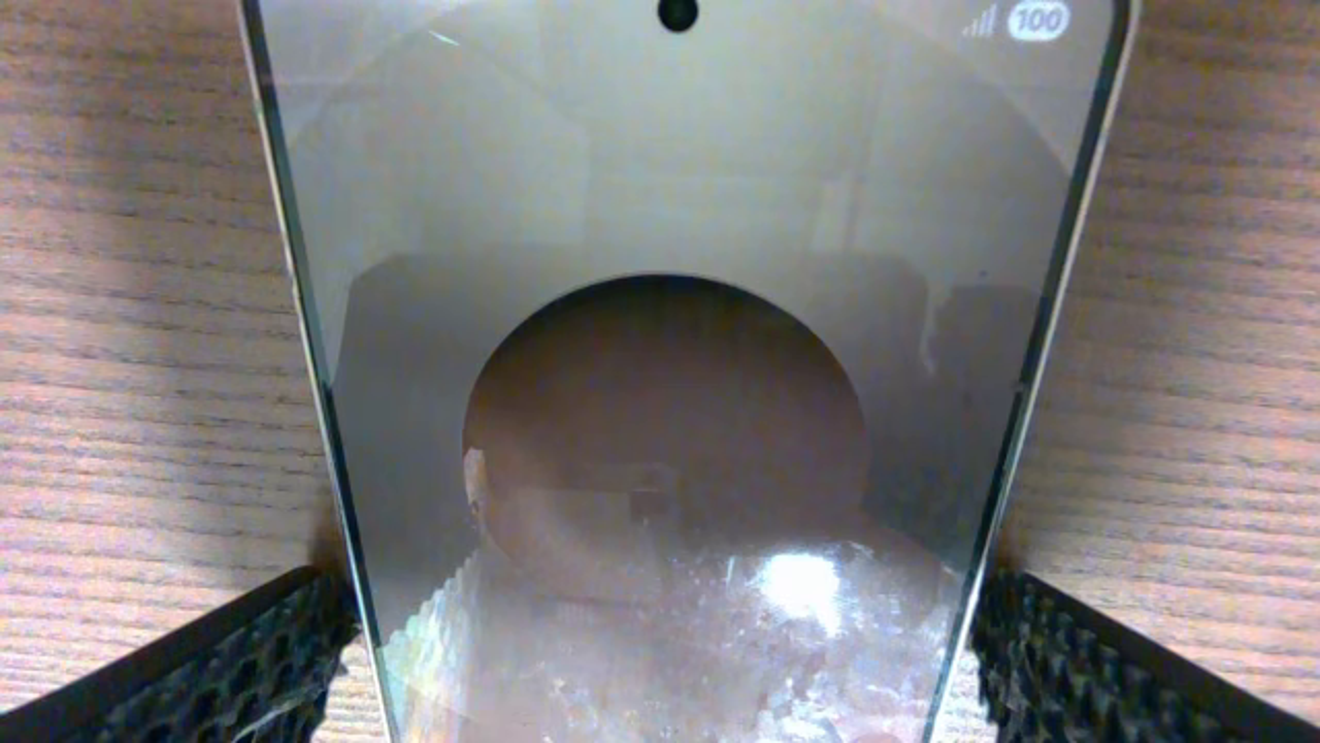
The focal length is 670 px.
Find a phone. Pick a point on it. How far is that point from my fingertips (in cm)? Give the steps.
Where the fingertips would meet: pixel (659, 609), depth ≈ 9.5 cm
Phone: pixel (681, 225), depth ≈ 6.7 cm
Ahead = object depth − fingertip depth = 6.7 − 9.5 = -2.8 cm
Right of the fingertips ≈ 0.3 cm
Down from the fingertips ≈ -4.8 cm
Straight-line distance = √(ahead² + right² + down²) = √((-2.8)² + 0.3² + (-4.8)²) = 5.6 cm
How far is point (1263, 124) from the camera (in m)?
0.07
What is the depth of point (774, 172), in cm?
6.5
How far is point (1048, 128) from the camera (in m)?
0.06
